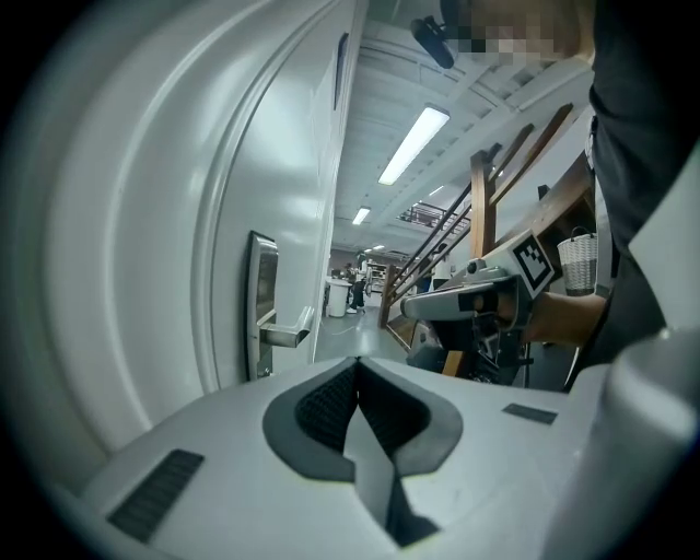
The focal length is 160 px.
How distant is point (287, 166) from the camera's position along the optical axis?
22.3cm

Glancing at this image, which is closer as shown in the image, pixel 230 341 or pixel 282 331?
pixel 230 341

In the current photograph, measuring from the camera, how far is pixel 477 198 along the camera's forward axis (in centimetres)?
113.9

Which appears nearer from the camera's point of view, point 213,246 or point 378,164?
point 213,246

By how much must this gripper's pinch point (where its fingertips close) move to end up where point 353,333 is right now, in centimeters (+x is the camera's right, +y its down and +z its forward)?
(1.8, 95.6, 278.7)

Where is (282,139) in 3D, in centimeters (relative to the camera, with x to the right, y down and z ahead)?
(-9.5, -18.8, 17.6)

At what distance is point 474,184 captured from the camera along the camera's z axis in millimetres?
1164

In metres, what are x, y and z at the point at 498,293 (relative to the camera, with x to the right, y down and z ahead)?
(0.156, 0.018, 0.143)

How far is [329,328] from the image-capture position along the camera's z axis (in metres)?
2.949

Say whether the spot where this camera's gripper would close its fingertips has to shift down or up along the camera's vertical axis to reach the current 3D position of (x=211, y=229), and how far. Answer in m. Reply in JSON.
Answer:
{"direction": "up", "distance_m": 0.088}

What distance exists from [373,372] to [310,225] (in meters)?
0.536

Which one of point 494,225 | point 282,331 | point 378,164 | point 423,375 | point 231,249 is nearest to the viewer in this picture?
point 423,375

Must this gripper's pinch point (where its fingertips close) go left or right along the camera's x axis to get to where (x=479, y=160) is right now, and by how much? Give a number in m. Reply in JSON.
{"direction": "right", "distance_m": 1.143}

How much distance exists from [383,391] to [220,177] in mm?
174

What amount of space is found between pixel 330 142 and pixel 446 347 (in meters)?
0.857

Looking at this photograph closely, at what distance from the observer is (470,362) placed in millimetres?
1288

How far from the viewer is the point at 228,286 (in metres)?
0.131

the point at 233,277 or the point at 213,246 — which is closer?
the point at 213,246

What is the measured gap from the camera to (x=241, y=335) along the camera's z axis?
161 millimetres

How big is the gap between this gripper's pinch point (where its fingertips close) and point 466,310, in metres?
0.120

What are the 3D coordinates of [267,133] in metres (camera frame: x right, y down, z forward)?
(-0.093, -0.158, 0.136)

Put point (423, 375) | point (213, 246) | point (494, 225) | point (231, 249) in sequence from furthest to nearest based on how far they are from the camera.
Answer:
point (494, 225) > point (231, 249) > point (213, 246) > point (423, 375)

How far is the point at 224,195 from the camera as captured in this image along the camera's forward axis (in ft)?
0.339

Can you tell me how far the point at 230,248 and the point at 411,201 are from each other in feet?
9.898

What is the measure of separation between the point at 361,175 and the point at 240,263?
2.722 metres

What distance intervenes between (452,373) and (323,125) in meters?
1.848

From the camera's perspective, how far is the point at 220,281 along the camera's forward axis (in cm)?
11.9
